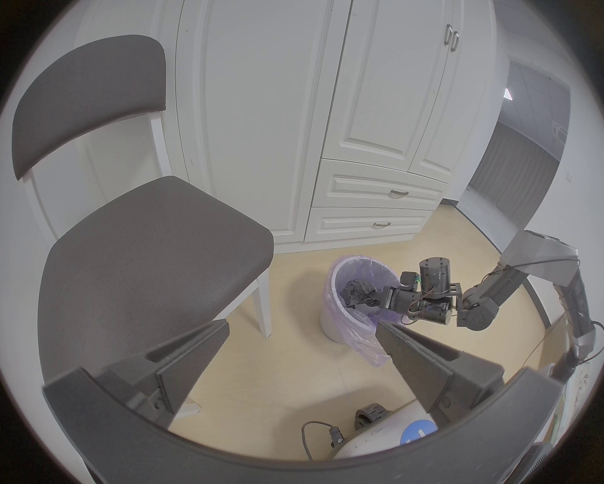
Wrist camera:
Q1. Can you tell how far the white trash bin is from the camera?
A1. 323 millimeters

